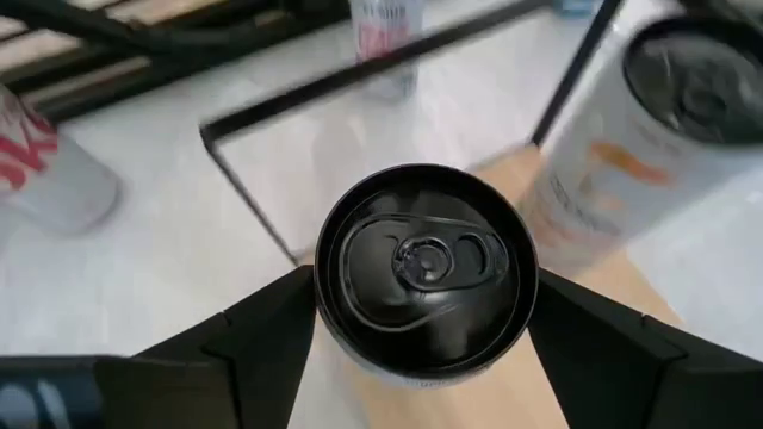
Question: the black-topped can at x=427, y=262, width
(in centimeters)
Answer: Something like 5 cm.

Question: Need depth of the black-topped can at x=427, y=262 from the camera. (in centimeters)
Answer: About 10 cm.

